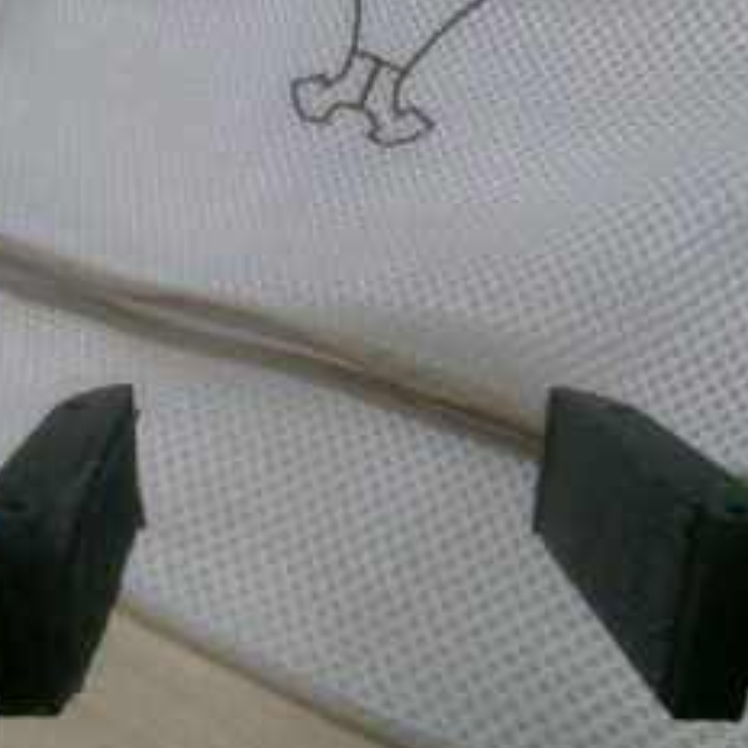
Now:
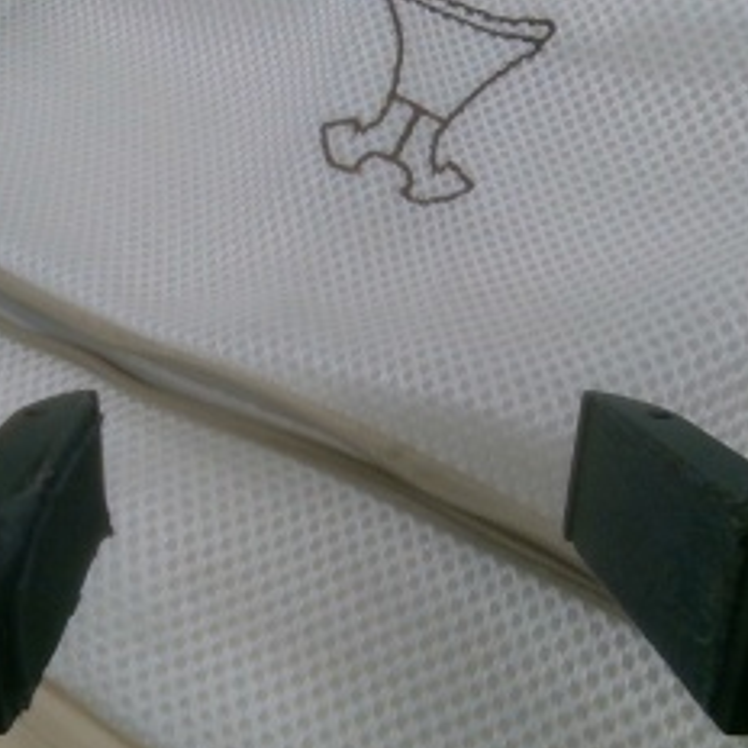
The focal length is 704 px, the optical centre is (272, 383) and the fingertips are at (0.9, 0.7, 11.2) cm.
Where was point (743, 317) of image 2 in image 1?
[678, 210]
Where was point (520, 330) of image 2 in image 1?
[483, 242]
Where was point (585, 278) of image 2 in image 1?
[539, 195]
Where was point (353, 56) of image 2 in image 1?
[315, 19]
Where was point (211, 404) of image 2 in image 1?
[211, 336]
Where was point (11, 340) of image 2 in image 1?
[24, 300]
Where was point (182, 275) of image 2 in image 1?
[175, 229]
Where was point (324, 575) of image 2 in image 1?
[323, 473]
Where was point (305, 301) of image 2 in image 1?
[289, 237]
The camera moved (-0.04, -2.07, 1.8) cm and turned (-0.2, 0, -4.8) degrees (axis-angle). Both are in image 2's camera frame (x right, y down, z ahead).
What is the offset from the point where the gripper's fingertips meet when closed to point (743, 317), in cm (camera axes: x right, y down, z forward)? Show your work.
Same point in image 1: (678, 210)
Lens distortion: small
Without the rotation = (678, 210) rotated by (0.2, 0, 4.8) degrees = (691, 242)
Shift in y = 242 - 317 = -75 px
Pixels from centre = 242 - 383 = -141 px
Depth = (focal length * move down - pixels from centre * move ahead) / shift = (704 * (-2.07) - (-141) * 1.8) / (-75) = (-1457.28 - (-253.8)) / (-75) = -1203.48 / (-75) = 16.0 cm
Right of the camera = (x - centre x) * depth / focal length = (743 - 272) * 16.0 / 704 = 10.7 cm
Down from the camera = (y - centre y) * depth / focal length = (317 - 383) * 16.0 / 704 = -1.5 cm
From the fingertips = (right, down, depth) - fingertips = (10.7, -1.5, 16.0) - (0.9, 0.7, 11.2) = (9.8, -2.2, 4.8) cm
Between the fingers? no
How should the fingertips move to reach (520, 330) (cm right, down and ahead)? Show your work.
Same point in image 1: (483, 242)
Lens distortion: small
Without the rotation = (483, 242) rotated by (0.2, 0, 4.8) degrees = (494, 258)
Shift in y = 258 - 330 = -72 px
Pixels from centre = 258 - 383 = -125 px
Depth = (focal length * move down - pixels from centre * move ahead) / shift = (704 * (-2.07) - (-125) * 1.8) / (-72) = (-1457.28 - (-225)) / (-72) = -1232.28 / (-72) = 17.1 cm
Right of the camera = (x - centre x) * depth / focal length = (520 - 272) * 17.1 / 704 = 6.0 cm
Down from the camera = (y - centre y) * depth / focal length = (330 - 383) * 17.1 / 704 = -1.3 cm
From the fingertips = (right, down, depth) - fingertips = (6.0, -1.3, 17.1) - (0.9, 0.7, 11.2) = (5.1, -2.0, 5.9) cm
Between the fingers? no
